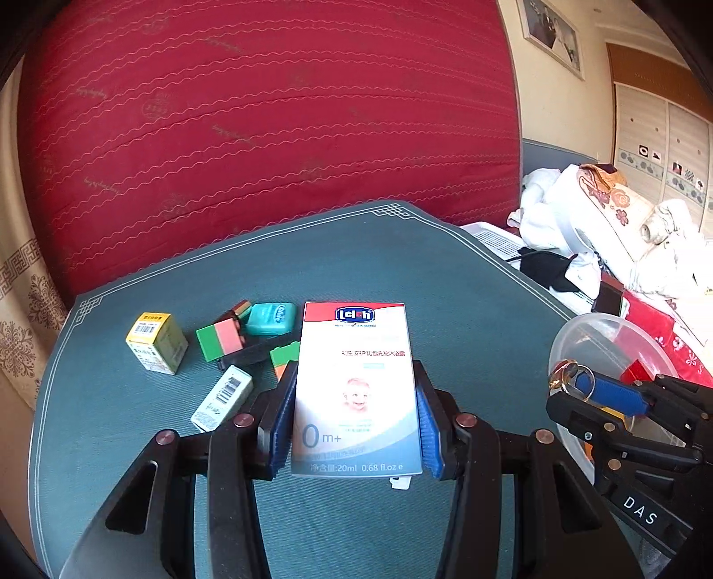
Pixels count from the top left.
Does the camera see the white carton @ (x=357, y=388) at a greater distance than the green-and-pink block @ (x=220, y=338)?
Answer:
No
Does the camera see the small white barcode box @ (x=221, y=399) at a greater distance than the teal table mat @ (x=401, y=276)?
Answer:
No
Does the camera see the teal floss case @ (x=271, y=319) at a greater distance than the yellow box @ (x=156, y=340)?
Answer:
Yes
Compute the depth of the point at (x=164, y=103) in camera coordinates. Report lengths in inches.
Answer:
Around 13.6 inches
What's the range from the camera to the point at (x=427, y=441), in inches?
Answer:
Around 3.1 inches
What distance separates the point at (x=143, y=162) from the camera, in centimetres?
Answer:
Around 38.2 centimetres
